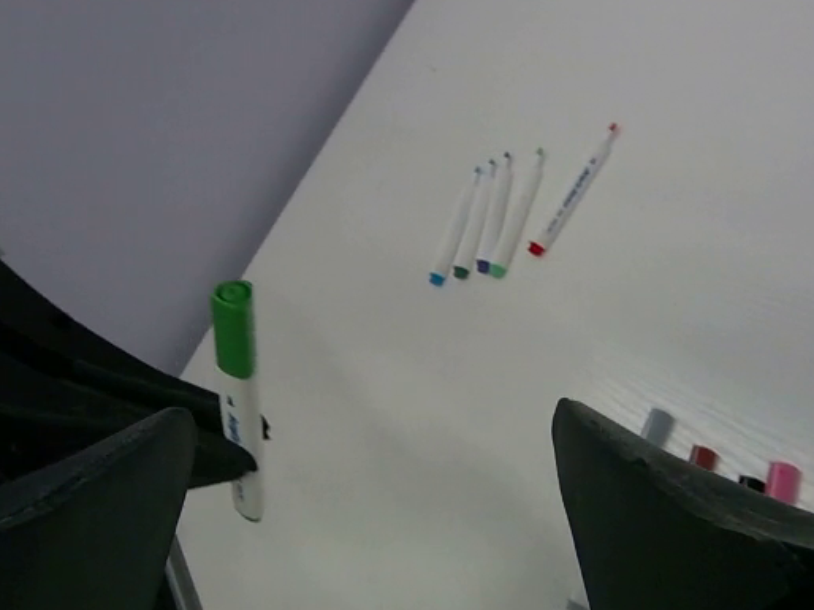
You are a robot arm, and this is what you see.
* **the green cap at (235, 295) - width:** 11 millimeters
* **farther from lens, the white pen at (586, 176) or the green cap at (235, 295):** the white pen
